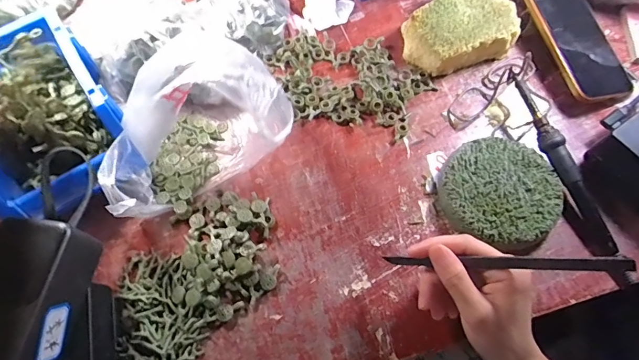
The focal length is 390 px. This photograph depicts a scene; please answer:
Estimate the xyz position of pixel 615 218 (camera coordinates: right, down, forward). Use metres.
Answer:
(0.274, 0.036, 0.365)

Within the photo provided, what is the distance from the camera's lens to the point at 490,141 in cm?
37.7

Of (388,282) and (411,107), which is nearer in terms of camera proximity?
(388,282)

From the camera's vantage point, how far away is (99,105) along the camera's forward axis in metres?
0.340

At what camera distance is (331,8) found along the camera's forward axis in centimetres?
47.3

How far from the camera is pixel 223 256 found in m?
0.344

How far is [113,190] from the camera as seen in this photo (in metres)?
0.319

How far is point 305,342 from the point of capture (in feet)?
1.083

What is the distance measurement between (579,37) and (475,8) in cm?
16.6

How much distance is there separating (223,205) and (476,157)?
243 mm

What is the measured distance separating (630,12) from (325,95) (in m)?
0.366

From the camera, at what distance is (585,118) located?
409 millimetres

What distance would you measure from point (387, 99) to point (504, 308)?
0.741ft

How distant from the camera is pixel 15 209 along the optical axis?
336mm

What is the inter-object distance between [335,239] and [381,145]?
0.110 metres

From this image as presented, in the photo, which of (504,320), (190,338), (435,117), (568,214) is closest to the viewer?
(504,320)

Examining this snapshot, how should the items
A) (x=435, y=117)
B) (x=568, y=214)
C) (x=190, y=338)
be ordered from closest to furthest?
(x=190, y=338) < (x=568, y=214) < (x=435, y=117)

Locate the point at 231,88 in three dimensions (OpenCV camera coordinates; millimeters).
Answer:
(-67, -69, 301)

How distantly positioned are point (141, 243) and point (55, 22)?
0.745 feet

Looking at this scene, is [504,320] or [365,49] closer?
[504,320]

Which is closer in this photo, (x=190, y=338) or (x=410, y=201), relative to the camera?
(x=190, y=338)

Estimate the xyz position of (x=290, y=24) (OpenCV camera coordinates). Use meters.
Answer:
(-0.035, -0.185, 0.469)

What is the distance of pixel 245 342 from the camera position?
0.330 metres
